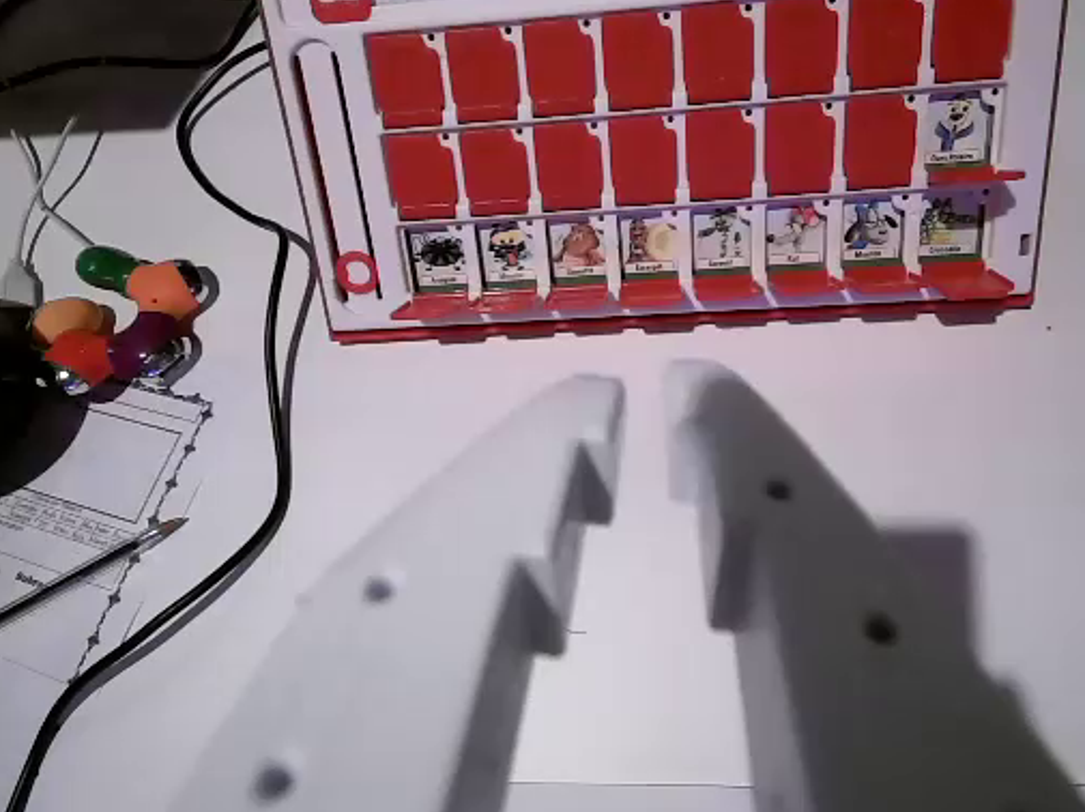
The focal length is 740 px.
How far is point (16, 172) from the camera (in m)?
0.413
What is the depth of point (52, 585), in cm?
31.0
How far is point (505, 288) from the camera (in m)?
0.334
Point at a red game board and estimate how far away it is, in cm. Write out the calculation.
Position in the image: (664, 99)
Edge pixels: (280, 80), (1055, 80)
Apparent size = 1055 - 280 = 775 px
True size ~ 30.2 cm
Depth = focal length * true size / apparent size = 740 * 30.2 / 775 = 28.8 cm
